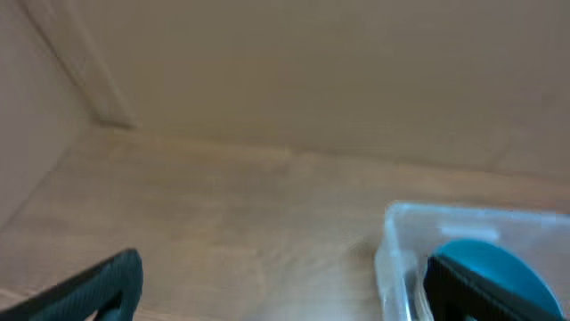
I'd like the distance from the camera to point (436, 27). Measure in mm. About 437 millimeters
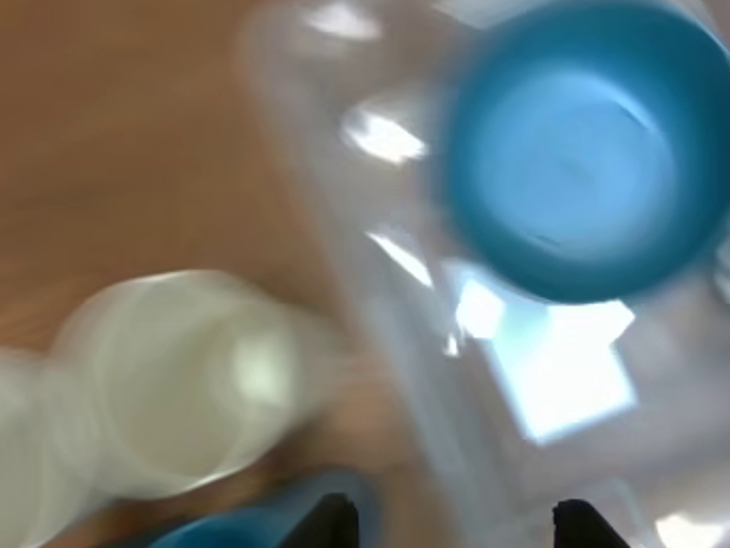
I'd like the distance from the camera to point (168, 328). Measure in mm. About 327 millimeters
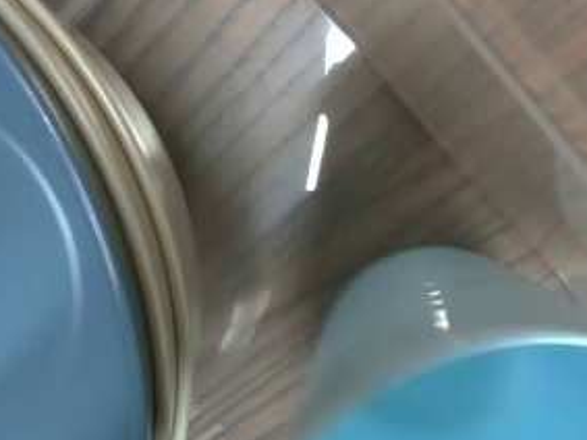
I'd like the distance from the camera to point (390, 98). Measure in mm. About 179 millimeters
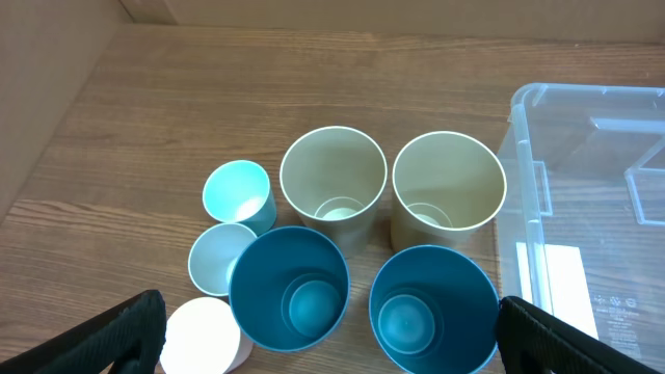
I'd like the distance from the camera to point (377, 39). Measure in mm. About 576 millimeters
